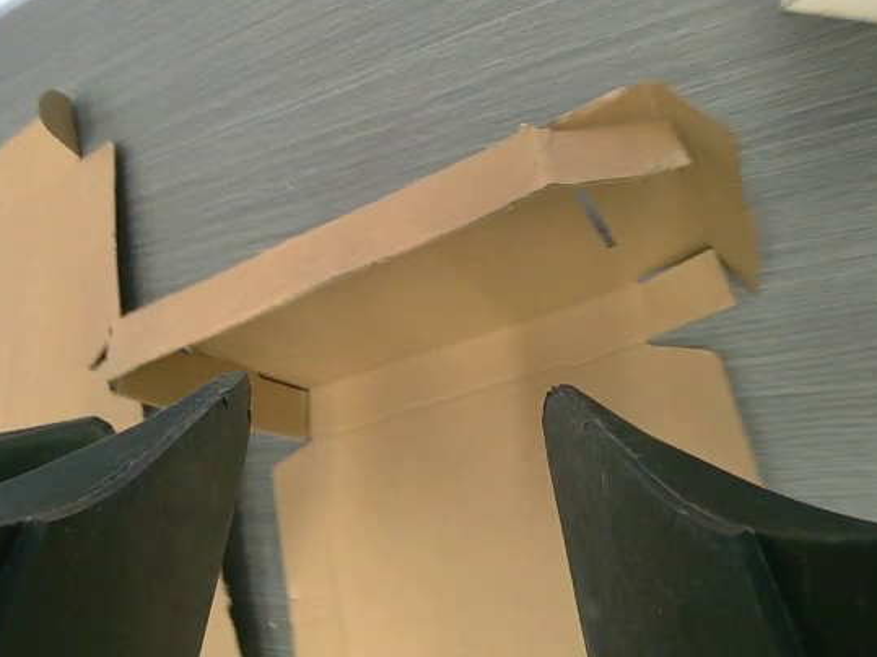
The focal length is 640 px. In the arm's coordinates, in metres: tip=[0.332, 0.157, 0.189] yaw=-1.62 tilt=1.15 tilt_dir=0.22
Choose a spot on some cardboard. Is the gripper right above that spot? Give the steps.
Cardboard: pixel (423, 317)
Going straight down, the gripper lands at: (587, 422)
Offset right in the image: about -0.058 m
Offset up in the image: about 0.046 m
Image right, in the arm's axes = (cos(yaw), sin(yaw)) = (cos(-1.62), sin(-1.62)) = (-0.049, -0.999)
Image up, in the arm's axes = (-sin(yaw), cos(yaw)) = (0.999, -0.049)
Move = offset right * image right + offset up * image up = -0.058 * (-0.049, -0.999) + 0.046 * (0.999, -0.049) = (0.049, 0.056) m
New position = tip + move = (0.332, 0.157) + (0.049, 0.056) = (0.381, 0.213) m
Distance to move = sqrt(0.049^2 + 0.056^2) = 0.074 m
Lined up (within 0.02 m)? 0.074 >= 0.02, so no
